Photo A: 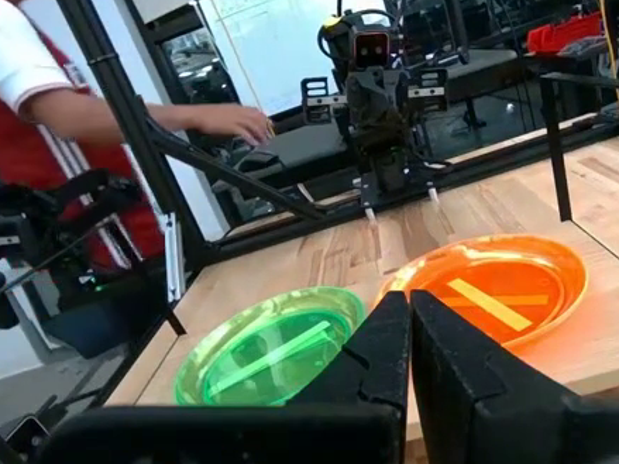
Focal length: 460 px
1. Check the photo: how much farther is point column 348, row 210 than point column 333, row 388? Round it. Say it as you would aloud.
twenty-eight inches
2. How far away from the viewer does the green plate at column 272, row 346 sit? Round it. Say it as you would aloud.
sixteen inches
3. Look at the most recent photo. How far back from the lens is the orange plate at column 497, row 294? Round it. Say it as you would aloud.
thirteen inches
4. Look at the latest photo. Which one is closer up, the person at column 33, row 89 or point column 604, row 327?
point column 604, row 327
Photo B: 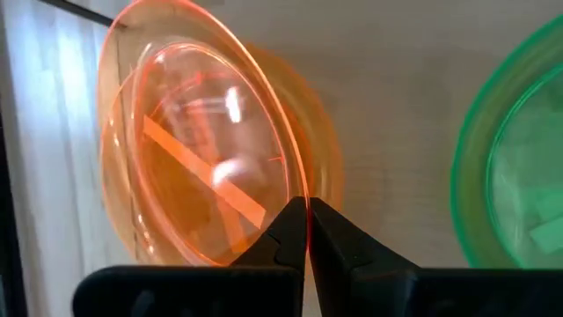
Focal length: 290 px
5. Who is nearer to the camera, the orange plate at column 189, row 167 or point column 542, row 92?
point column 542, row 92
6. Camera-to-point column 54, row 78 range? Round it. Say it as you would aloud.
eleven inches
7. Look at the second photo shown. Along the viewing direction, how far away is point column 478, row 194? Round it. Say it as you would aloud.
five inches
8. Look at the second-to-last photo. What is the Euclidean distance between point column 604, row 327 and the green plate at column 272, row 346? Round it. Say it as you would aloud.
ten inches
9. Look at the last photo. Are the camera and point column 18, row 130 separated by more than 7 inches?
yes
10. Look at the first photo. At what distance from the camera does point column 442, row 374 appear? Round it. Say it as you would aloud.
three inches
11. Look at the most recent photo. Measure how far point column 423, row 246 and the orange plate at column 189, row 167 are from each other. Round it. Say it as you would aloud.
five inches
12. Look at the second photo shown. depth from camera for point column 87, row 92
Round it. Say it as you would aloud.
ten inches
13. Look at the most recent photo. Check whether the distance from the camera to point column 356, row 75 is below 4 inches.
no
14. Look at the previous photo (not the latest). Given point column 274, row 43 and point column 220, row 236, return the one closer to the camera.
point column 220, row 236
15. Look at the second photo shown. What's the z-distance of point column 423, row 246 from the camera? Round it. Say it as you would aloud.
six inches
